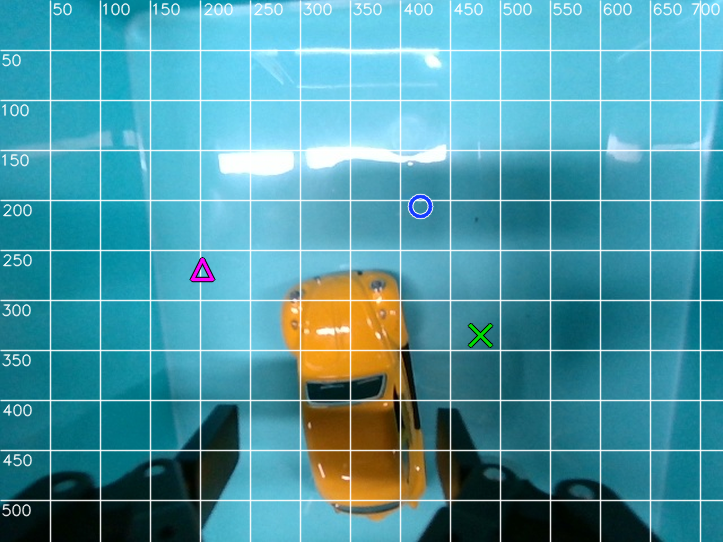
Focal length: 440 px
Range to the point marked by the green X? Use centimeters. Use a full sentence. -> The estimated depth of the point marked by the green X from the camera is 18.8 centimetres.
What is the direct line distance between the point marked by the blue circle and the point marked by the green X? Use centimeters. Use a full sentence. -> The distance from the point marked by the blue circle to the point marked by the green X is 6.1 centimetres.
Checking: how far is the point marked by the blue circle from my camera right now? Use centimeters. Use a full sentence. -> In this image, the depth of the point marked by the blue circle is roughly 17.9 centimetres.
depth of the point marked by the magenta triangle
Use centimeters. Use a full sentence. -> The estimated depth of the point marked by the magenta triangle from the camera is 19.4 centimetres.
